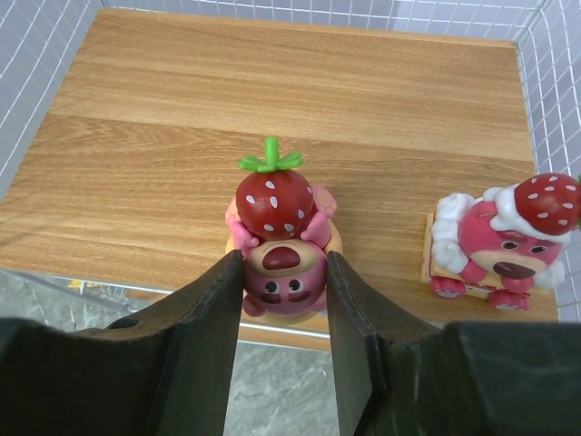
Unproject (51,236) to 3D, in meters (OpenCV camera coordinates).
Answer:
(-0.127, 0.010, 0.182)

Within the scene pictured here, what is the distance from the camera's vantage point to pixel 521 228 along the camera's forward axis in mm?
120

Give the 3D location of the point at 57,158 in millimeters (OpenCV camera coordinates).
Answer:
(-137, -33, 201)

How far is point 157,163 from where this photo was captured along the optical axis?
19.9 centimetres

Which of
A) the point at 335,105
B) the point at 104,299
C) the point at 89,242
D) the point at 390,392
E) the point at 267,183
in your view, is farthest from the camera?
the point at 104,299

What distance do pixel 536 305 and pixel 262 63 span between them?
0.670 ft

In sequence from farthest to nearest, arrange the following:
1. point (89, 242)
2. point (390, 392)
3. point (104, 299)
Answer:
1. point (104, 299)
2. point (89, 242)
3. point (390, 392)

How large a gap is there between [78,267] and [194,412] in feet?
0.43

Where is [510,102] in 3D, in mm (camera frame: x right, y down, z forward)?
(129, -69, 214)

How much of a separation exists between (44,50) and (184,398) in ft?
0.76

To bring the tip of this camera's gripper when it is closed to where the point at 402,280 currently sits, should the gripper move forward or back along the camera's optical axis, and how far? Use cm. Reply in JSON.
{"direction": "forward", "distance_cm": 2.4}

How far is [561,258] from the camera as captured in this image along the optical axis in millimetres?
171

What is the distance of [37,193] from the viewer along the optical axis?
0.19 metres

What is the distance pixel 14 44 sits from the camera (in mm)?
190

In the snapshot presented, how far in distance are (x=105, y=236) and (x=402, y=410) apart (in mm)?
176

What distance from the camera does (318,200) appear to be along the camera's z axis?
14.4 centimetres

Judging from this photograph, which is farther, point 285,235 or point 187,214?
point 187,214

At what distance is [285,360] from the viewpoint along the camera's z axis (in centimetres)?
54.5

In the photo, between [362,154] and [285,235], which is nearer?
[285,235]

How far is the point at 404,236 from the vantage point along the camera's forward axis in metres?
0.18

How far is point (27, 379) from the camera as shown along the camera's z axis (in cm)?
3.5

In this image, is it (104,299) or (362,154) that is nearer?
(362,154)

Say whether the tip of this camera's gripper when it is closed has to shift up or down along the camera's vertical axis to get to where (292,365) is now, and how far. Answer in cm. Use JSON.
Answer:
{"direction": "down", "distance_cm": 20.9}

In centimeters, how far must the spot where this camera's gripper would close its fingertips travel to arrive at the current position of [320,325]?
4.2

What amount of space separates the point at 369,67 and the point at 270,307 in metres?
0.17

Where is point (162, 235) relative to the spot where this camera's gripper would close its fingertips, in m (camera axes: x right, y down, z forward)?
(-0.064, -0.009, 0.033)

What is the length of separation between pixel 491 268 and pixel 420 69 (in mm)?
144
